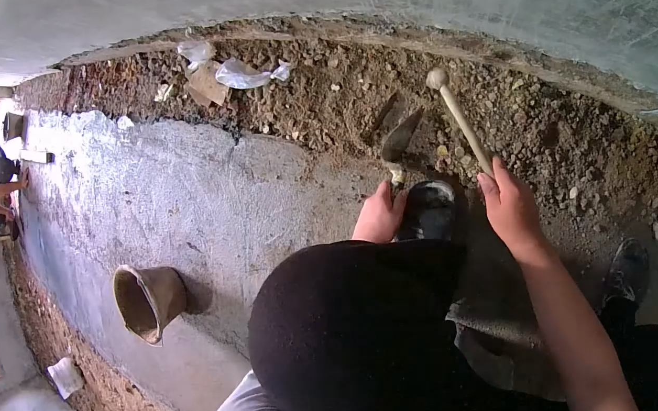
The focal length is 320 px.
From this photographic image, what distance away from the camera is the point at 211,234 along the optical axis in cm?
87.7

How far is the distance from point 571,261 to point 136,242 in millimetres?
1310

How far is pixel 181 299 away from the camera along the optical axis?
0.909 m

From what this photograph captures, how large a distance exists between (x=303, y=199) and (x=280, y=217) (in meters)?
0.078

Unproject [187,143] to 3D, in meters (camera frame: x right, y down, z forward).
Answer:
(-0.423, -0.180, 0.878)

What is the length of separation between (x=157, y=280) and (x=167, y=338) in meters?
0.361

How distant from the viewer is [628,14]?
0.202 meters

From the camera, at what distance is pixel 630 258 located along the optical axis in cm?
49.4

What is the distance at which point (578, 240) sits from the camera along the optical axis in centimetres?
55.4

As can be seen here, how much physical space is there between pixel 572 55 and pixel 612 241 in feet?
1.442

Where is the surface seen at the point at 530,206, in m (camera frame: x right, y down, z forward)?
(0.293, 0.001, 0.409)

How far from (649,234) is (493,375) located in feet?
1.715

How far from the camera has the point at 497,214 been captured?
0.433m

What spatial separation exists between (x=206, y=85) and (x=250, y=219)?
0.400 m

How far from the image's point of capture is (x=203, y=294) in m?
0.919

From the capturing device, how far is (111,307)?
3.708ft

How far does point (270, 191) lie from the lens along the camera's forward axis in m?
0.788

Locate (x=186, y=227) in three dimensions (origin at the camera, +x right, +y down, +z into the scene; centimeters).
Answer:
(-43.2, 6.3, 90.7)
